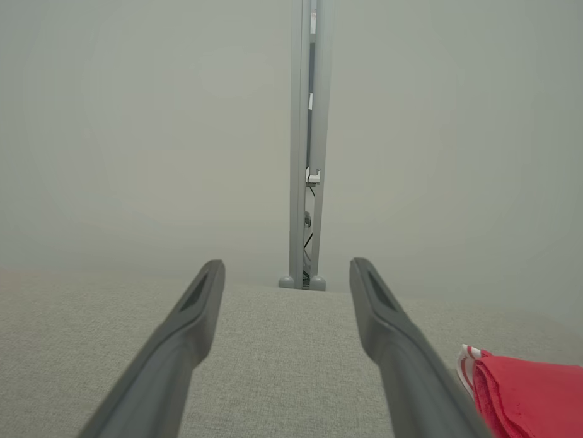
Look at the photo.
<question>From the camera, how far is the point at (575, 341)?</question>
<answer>It's about 35.2cm away.</answer>
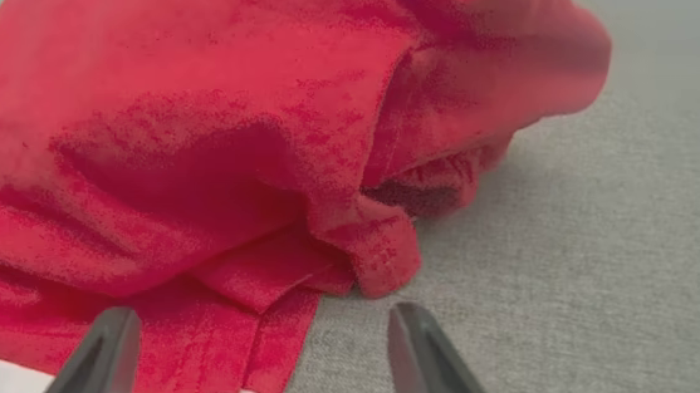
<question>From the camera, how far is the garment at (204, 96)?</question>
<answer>It's about 11.8cm away.</answer>
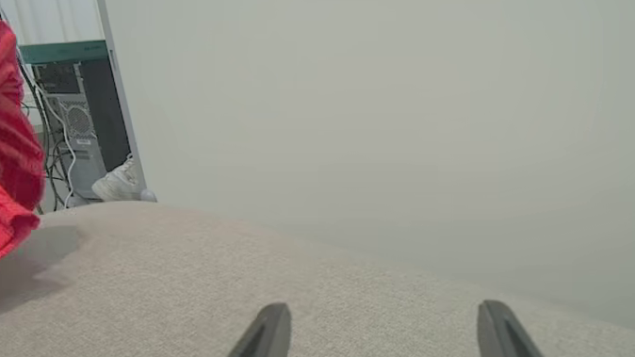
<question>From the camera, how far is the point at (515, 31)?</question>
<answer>It's about 51.6cm away.</answer>
